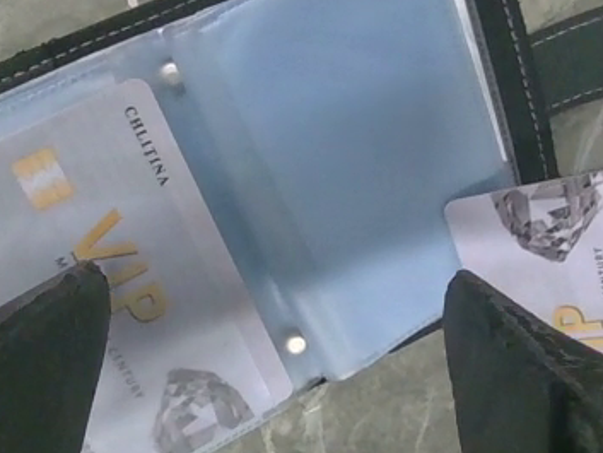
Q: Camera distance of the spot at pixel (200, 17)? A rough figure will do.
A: Roughly 15 centimetres
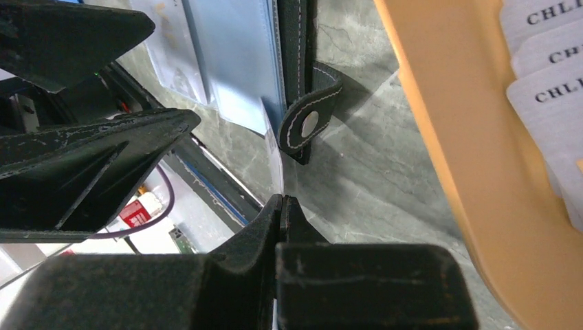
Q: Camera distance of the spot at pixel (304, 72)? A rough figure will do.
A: Roughly 13 centimetres
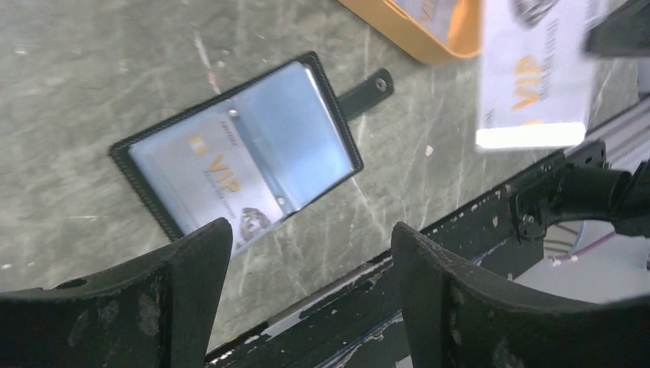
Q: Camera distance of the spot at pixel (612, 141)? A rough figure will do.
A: Roughly 48 centimetres
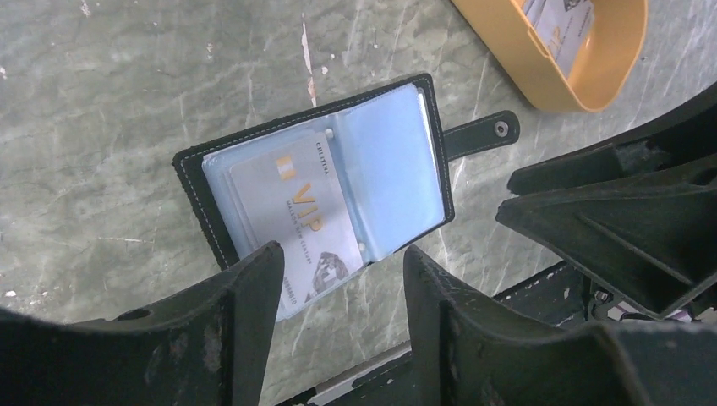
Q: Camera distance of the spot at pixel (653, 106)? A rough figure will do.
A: Roughly 38 centimetres
